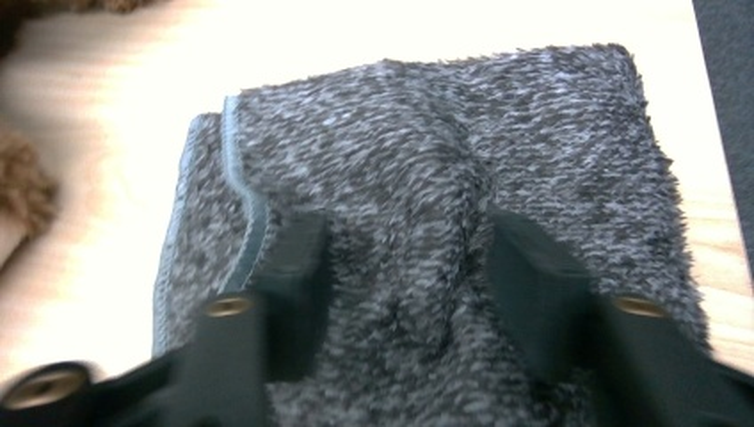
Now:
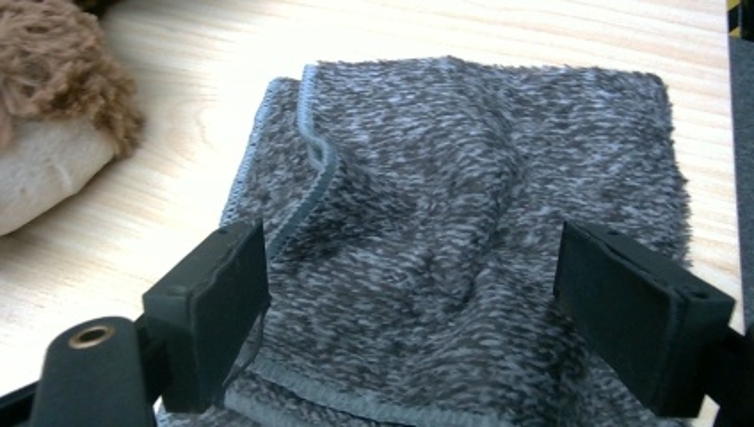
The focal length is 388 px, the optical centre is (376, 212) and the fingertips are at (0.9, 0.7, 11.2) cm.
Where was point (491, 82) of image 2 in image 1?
[437, 82]
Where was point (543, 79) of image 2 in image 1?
[494, 69]
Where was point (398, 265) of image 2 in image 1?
[360, 319]
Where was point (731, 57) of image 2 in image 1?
[696, 9]
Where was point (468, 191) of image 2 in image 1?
[426, 219]
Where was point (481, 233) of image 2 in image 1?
[448, 268]
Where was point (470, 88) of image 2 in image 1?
[413, 94]
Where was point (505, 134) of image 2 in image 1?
[461, 141]
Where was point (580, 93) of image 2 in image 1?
[538, 79]
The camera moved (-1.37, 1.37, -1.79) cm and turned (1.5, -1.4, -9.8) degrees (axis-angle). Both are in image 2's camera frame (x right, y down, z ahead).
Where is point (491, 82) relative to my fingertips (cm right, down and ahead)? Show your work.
Same point in image 1: (437, 82)
Lens distortion: small
Corrected for the turn = (437, 82) rotated by (-1.5, 1.4, 9.8) degrees = (467, 106)
Parallax in x = 467 - 491 = -24 px
Pixels from centre = 467 - 376 = 91 px
Depth = (focal length * move right - pixels from centre * move ahead) / parallax = (388 * (-1.37) - 91 * (-1.79)) / (-24) = (-531.56 - (-162.89)) / (-24) = -368.67 / (-24) = 15.4 cm
Right of the camera = (x - centre x) * depth / focal length = (491 - 376) * 15.4 / 388 = 4.6 cm
Down from the camera = (y - centre y) * depth / focal length = (82 - 212) * 15.4 / 388 = -5.2 cm
Offset = (right, down, depth) - fingertips = (4.6, -5.2, 15.4) - (0.9, 0.7, 11.2) = (3.7, -5.9, 4.2) cm
Between the fingers? no
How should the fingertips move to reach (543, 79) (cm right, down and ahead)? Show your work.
Same point in image 1: (494, 69)
Lens distortion: small
Corrected for the turn = (494, 69) rotated by (-1.5, 1.4, 9.8) degrees = (525, 102)
Parallax in y = 102 - 79 = 23 px
Pixels from centre = 102 - 212 = -110 px
Depth = (focal length * move down - pixels from centre * move ahead) / parallax = (388 * 1.37 - (-110) * (-1.79)) / 23 = (531.56 - 196.9) / 23 = 334.66 / 23 = 14.6 cm
Right of the camera = (x - centre x) * depth / focal length = (543 - 376) * 14.6 / 388 = 6.3 cm
Down from the camera = (y - centre y) * depth / focal length = (79 - 212) * 14.6 / 388 = -5.0 cm
Offset = (right, down, depth) - fingertips = (6.3, -5.0, 14.6) - (0.9, 0.7, 11.2) = (5.4, -5.7, 3.4) cm
Between the fingers? no
